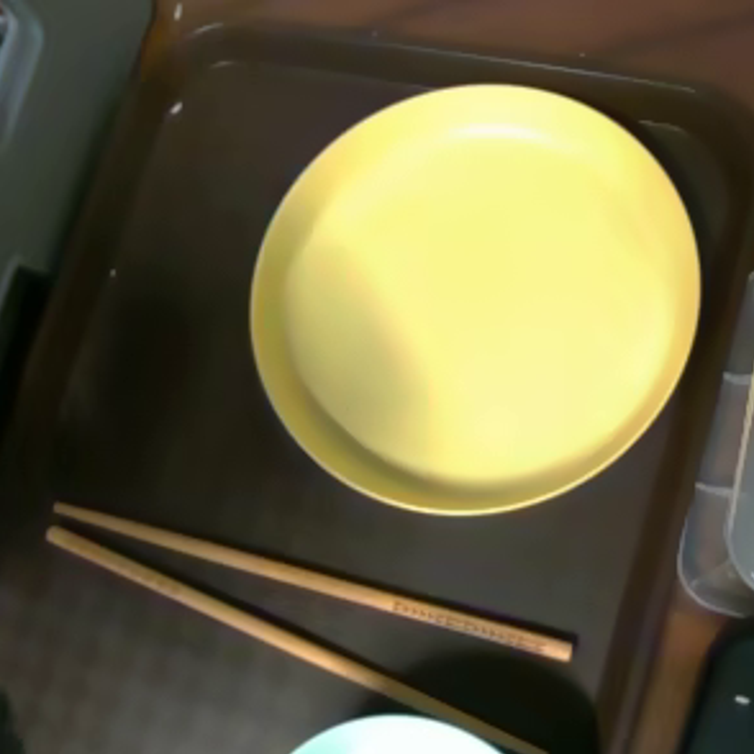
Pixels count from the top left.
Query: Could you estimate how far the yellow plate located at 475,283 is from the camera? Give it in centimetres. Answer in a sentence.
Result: The range from the camera to the yellow plate located at 475,283 is 36.2 centimetres.
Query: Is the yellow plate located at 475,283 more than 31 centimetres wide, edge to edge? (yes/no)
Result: no
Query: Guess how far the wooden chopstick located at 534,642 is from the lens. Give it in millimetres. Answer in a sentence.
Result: From the viewpoint of this photo, the wooden chopstick located at 534,642 is 329 millimetres away.
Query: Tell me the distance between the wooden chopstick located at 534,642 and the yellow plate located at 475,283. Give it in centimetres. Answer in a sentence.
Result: The vector from the wooden chopstick located at 534,642 to the yellow plate located at 475,283 has a length of 15.4 centimetres.
